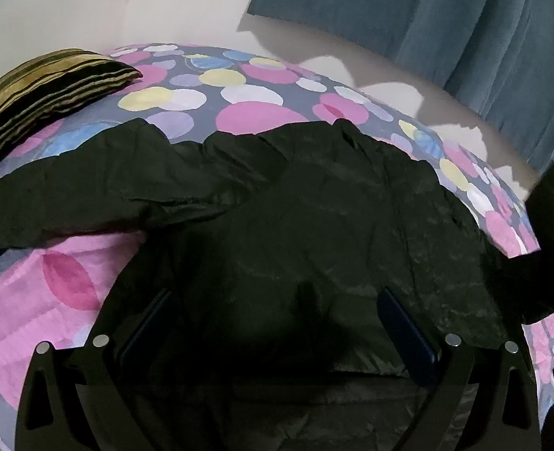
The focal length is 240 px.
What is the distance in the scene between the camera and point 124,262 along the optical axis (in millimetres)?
168

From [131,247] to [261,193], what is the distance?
0.427 ft

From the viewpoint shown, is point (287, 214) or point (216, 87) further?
point (216, 87)

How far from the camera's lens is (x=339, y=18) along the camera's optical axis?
1.529 feet

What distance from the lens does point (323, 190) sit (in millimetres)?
262

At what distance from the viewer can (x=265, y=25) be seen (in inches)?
23.35

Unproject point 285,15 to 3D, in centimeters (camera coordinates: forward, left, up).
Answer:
(50.2, -2.3, 60.4)

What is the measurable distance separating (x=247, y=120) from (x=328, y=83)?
36.7 cm

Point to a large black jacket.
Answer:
[317, 222]

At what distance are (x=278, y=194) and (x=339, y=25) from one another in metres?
0.603

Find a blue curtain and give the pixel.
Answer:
(455,25)

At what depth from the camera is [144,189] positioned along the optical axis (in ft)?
0.557

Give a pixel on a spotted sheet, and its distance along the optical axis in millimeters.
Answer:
(254,115), 372 millimeters

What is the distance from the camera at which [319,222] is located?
226 mm

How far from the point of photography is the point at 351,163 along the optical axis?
314mm

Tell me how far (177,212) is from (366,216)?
195 millimetres

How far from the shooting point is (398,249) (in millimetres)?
239

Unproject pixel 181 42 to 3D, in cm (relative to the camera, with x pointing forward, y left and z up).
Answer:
(65.6, 36.0, 67.6)

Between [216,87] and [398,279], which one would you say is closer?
[398,279]

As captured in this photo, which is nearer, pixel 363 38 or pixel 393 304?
pixel 393 304
